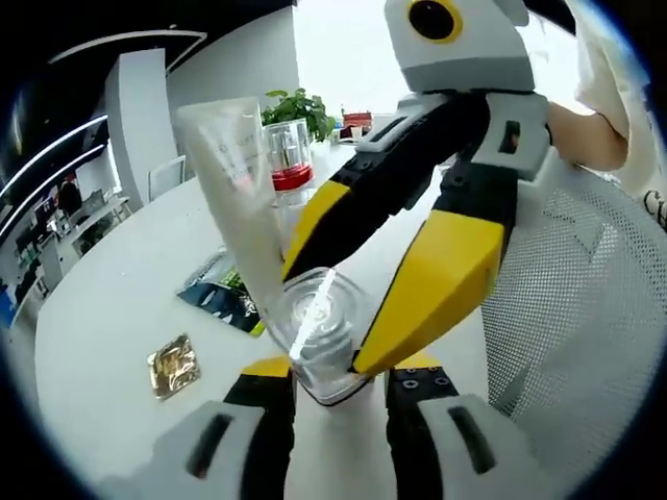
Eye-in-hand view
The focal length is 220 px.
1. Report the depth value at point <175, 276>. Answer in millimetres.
Around 269 millimetres.
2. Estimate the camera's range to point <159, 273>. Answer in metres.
Around 0.28 metres.
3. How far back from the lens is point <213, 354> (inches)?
Around 7 inches.
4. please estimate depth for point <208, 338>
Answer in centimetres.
Around 18 centimetres.
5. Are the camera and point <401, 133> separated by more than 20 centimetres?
No.
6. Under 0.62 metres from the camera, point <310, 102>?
No.
